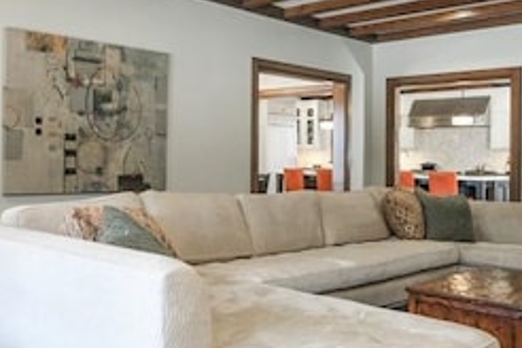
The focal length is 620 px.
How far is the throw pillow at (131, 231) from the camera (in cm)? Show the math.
Edges: (96, 235), (174, 251)
Actual span ≈ 37.4 cm
Apparent span = √((174 − 96)² + (251 − 235)²) = 80 px
Depth = focal length × actual span ÷ apparent span = 620 × 37.4 ÷ 80 = 289.9 cm
